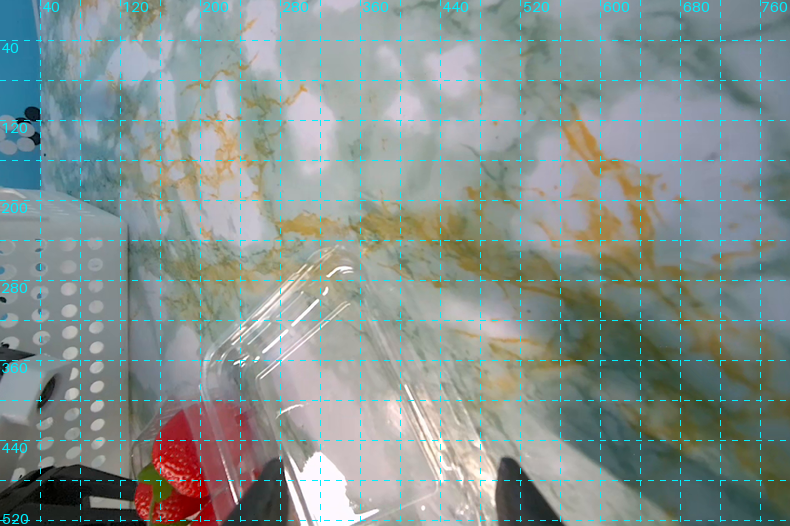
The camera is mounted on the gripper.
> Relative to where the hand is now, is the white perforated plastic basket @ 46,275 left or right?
left
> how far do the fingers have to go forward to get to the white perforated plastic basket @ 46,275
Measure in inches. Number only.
6.4
